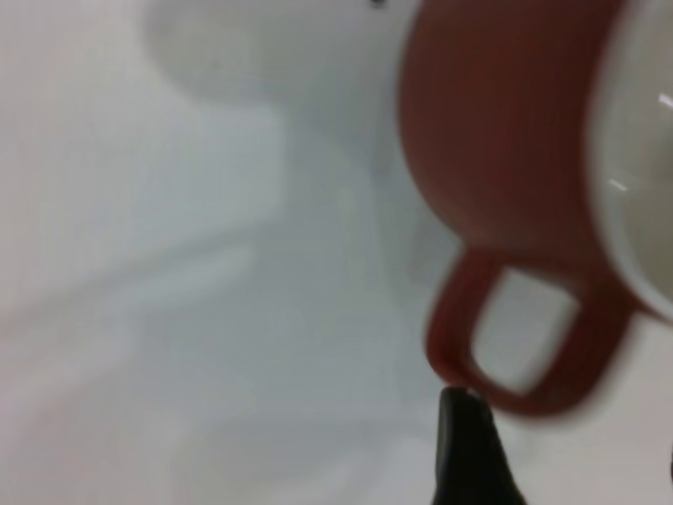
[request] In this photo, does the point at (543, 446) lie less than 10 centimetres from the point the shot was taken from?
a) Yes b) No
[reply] b
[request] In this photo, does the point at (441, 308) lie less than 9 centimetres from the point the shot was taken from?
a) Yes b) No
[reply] b
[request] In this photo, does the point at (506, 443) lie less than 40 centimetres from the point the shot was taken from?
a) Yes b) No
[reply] a
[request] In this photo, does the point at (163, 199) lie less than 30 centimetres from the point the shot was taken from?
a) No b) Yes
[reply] b
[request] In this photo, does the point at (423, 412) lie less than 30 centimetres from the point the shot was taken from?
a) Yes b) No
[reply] a
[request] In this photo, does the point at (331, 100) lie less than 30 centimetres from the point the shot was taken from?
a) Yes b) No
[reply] a
